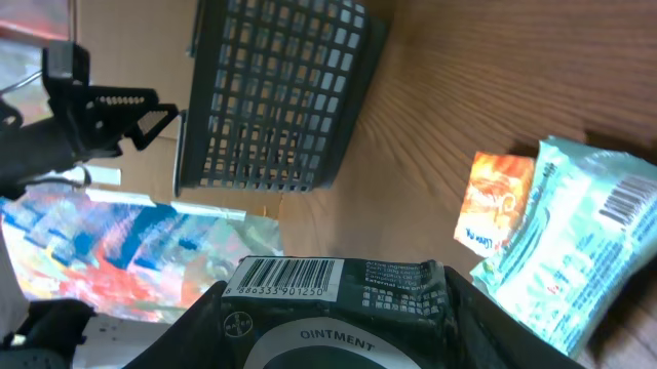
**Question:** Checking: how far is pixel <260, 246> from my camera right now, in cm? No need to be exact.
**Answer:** 117 centimetres

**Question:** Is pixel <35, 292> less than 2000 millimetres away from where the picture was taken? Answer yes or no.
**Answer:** yes

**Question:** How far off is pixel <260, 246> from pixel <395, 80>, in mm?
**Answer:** 854 millimetres

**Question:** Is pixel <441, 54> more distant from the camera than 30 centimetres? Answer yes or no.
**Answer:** yes

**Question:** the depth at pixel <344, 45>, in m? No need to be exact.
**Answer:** 0.51 metres

